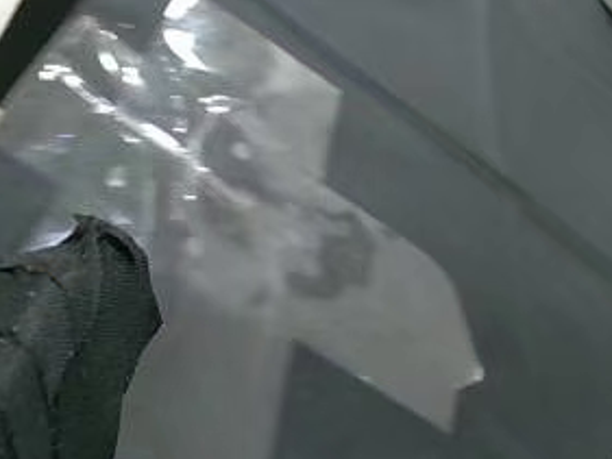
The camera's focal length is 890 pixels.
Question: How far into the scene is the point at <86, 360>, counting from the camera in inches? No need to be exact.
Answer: The depth is 3 inches.

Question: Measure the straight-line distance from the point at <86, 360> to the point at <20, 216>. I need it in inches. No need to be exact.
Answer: About 4 inches.

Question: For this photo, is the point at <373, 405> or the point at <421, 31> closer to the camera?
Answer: I'd say the point at <373, 405>.

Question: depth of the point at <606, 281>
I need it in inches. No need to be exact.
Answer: Estimated at 12 inches.

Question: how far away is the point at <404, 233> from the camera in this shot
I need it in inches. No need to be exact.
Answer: Maybe 10 inches.

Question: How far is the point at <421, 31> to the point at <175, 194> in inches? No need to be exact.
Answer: That's roughly 7 inches.

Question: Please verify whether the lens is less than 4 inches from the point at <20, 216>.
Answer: no

